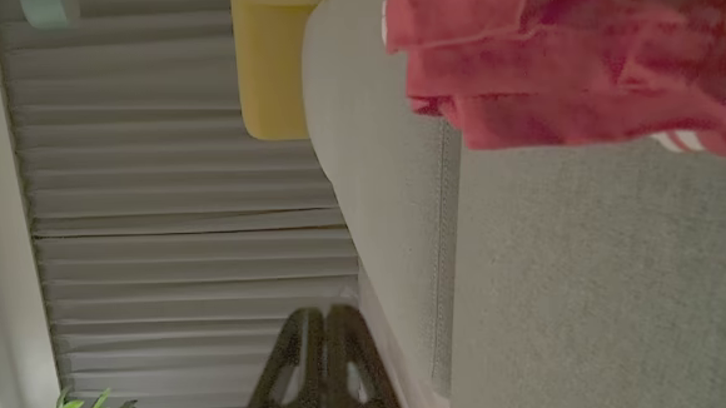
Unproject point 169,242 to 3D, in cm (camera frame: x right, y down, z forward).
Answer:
(-121.3, 23.8, 379.0)

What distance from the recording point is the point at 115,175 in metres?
3.657

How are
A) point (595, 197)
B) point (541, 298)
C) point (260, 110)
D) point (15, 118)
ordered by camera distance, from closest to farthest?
point (595, 197) → point (541, 298) → point (260, 110) → point (15, 118)

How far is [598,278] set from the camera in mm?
210

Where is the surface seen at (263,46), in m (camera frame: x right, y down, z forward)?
(-0.446, -0.691, 2.806)

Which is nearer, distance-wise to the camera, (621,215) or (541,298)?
(621,215)

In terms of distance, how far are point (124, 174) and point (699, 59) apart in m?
3.860

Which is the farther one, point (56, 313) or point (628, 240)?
point (56, 313)

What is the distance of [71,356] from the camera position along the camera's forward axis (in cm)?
386.7

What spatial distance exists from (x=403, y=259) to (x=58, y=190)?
3497mm

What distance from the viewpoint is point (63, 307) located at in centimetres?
378.9

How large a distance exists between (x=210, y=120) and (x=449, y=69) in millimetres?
3657

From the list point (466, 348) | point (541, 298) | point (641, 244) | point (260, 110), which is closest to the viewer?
point (641, 244)

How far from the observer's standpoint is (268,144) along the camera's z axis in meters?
3.730

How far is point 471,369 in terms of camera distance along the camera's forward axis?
0.352 m

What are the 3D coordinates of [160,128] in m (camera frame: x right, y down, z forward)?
(-1.193, -0.444, 3.630)

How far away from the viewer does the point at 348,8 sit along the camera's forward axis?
106.6 centimetres

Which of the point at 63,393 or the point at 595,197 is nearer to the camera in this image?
the point at 595,197

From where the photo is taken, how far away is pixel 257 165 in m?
3.750

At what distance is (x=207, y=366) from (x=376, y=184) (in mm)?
3582

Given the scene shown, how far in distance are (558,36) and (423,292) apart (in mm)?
547

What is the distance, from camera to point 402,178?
681mm
